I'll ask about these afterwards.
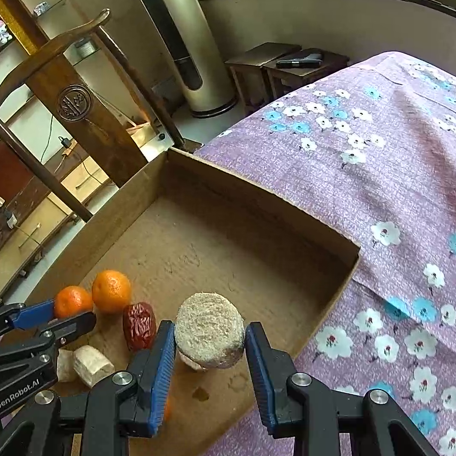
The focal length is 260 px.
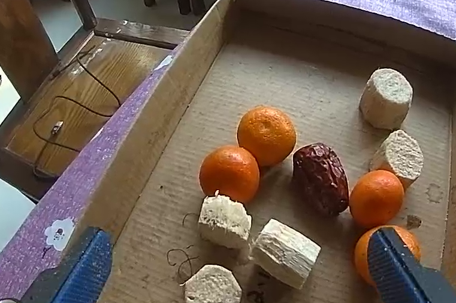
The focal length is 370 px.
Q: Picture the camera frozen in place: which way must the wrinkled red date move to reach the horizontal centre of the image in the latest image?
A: Left.
